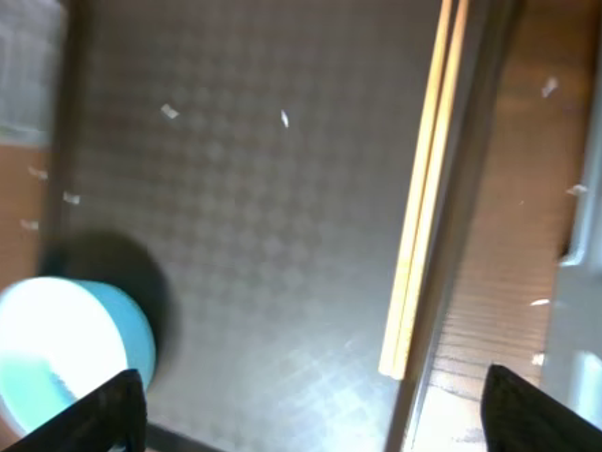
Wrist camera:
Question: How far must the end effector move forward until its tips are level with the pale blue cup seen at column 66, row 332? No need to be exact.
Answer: ~20 centimeters.

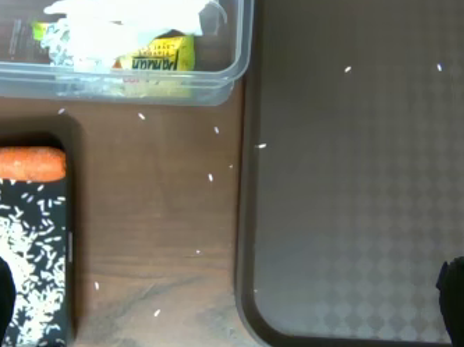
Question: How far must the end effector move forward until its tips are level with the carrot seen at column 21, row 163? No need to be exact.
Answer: ~24 centimeters.

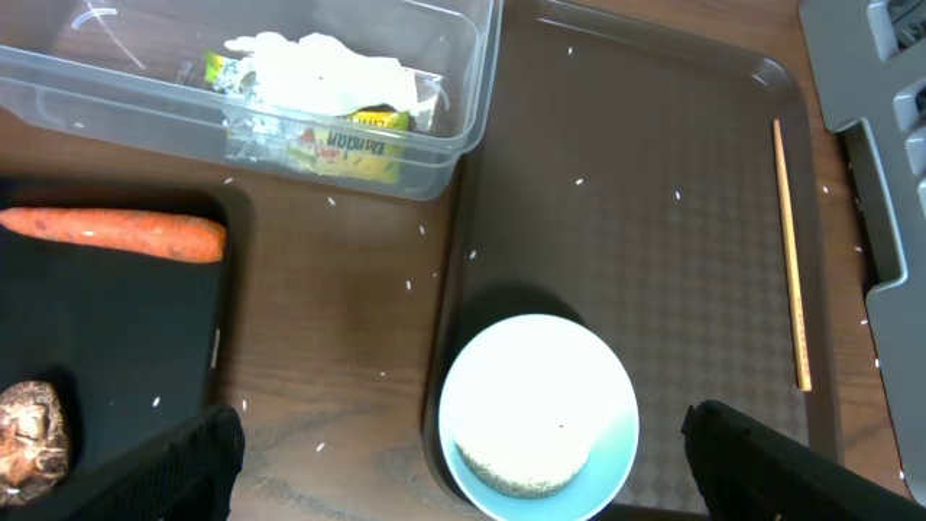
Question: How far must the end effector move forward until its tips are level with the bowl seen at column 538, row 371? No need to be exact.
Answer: ~17 centimeters.

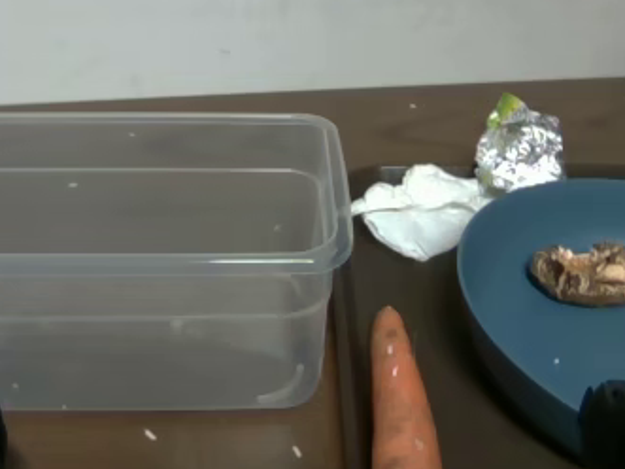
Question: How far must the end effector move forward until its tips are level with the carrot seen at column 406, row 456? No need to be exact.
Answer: ~10 centimeters.

